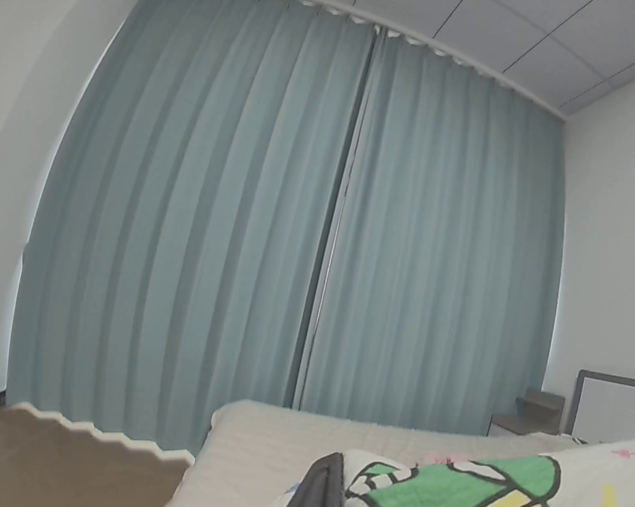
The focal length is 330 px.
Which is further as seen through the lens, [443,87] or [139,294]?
[443,87]

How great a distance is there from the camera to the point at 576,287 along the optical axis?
1.84 m

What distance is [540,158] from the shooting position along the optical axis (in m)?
2.15

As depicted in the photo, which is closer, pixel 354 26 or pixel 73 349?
pixel 73 349

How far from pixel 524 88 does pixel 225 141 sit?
89.86 inches

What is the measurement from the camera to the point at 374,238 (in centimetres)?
179.6

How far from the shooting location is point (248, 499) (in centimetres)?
63.8

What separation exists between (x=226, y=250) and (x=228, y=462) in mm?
1072

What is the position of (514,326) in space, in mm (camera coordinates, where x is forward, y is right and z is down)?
(1894, 1301, 466)

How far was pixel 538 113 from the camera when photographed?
7.339 feet

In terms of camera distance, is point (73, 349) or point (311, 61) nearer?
point (73, 349)

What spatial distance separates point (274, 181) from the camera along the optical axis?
1753 mm

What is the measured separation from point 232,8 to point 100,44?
0.86 m

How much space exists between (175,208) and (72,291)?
27.74 inches

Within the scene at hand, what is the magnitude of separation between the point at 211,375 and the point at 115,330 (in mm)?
551

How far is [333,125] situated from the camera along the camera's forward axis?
1862 millimetres

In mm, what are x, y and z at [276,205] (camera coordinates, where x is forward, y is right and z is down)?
(1737, -216, -253)

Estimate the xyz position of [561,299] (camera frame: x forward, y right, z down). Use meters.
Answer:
(1.939, 1.729, 0.291)

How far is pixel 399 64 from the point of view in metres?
2.03

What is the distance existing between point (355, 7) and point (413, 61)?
0.55 meters

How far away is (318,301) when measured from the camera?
65.97 inches
